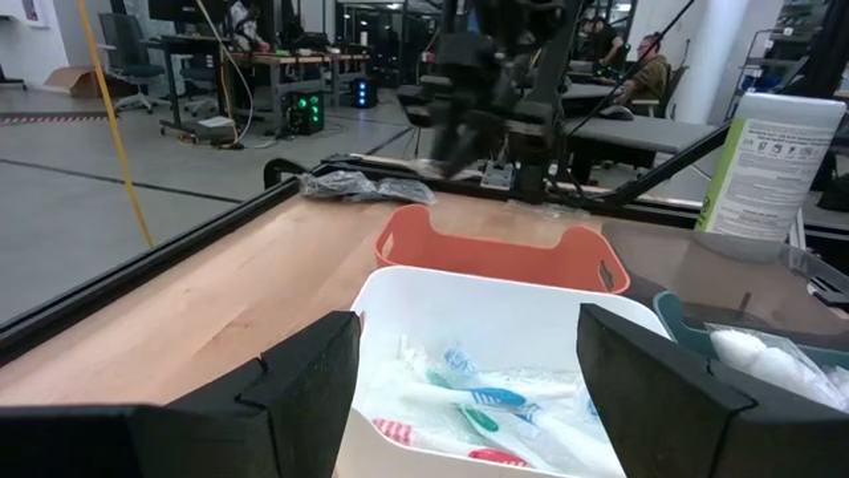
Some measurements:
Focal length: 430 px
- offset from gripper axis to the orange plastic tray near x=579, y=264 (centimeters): 14 to the right; 11 down
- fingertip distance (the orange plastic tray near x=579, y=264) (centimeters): 35
